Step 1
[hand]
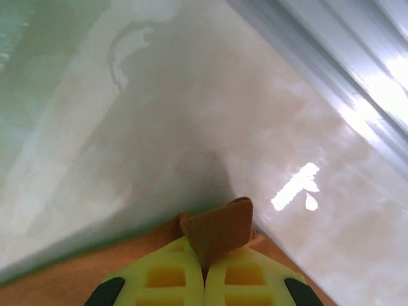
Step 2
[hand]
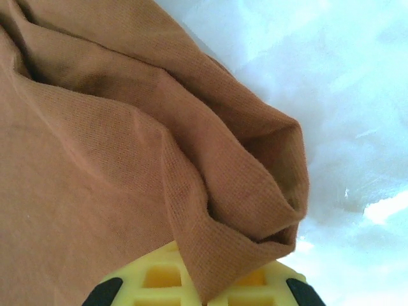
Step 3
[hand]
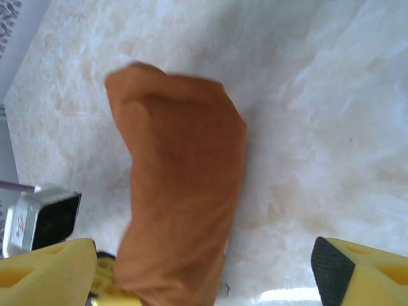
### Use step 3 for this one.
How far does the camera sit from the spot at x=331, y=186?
209 millimetres.

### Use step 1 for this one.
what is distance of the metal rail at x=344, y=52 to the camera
84 millimetres.

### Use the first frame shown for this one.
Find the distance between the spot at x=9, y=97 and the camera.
83 millimetres.

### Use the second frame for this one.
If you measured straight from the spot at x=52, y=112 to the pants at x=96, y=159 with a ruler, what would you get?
30 millimetres.

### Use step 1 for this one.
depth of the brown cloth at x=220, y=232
74 millimetres.

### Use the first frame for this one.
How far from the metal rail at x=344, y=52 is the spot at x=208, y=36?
47 millimetres.

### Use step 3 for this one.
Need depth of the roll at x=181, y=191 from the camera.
170 millimetres.

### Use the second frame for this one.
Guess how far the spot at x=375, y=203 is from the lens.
99 millimetres.

